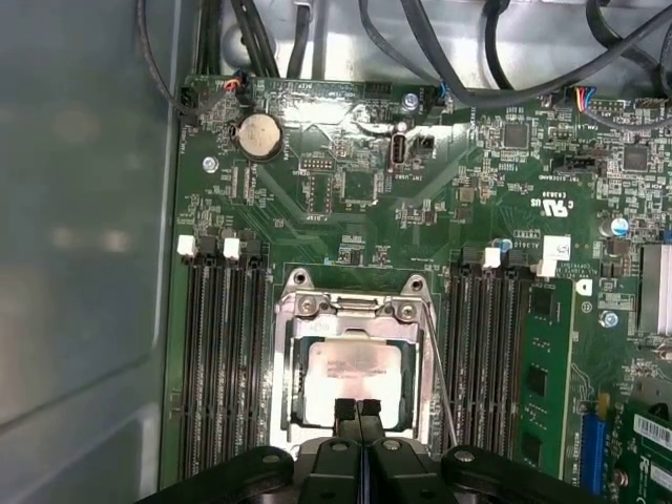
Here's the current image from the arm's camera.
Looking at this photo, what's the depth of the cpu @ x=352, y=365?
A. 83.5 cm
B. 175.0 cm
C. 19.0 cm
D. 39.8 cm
C.
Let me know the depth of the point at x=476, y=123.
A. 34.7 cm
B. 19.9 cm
B.
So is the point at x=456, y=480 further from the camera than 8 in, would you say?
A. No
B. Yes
A.
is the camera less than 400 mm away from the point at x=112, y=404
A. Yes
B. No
A.
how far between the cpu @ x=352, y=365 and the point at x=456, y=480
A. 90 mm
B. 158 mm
A.
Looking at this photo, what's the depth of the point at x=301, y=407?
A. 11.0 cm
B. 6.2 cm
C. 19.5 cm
C.
